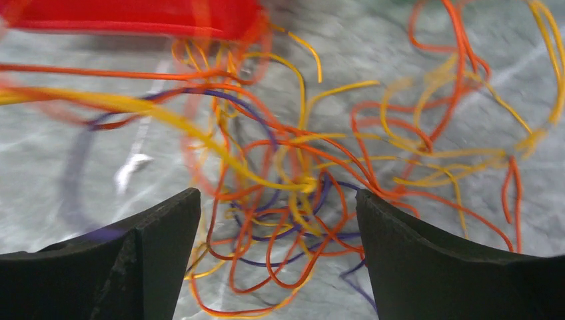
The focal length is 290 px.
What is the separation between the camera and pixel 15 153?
18.3 centimetres

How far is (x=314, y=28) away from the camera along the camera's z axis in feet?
0.480

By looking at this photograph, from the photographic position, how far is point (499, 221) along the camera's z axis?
0.506ft

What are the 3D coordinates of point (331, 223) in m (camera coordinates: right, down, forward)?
(0.025, 0.037, 0.166)

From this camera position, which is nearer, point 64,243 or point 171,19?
point 64,243

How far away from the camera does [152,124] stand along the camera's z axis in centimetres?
16.7

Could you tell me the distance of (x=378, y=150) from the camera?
15.5 centimetres

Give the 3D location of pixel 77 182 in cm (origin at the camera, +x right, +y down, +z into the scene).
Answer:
(-13.3, 1.5, 18.1)

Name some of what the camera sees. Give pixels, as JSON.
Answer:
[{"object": "wires", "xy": [300, 183]}]

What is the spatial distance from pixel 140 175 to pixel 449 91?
0.587 feet

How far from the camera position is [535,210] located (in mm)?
151

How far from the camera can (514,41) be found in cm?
13.7

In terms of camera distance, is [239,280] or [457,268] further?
[239,280]

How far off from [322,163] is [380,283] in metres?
0.069

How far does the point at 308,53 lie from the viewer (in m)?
0.149

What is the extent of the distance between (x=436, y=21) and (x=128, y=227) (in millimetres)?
159

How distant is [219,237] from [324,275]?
6.8 cm

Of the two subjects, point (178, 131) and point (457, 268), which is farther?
point (178, 131)
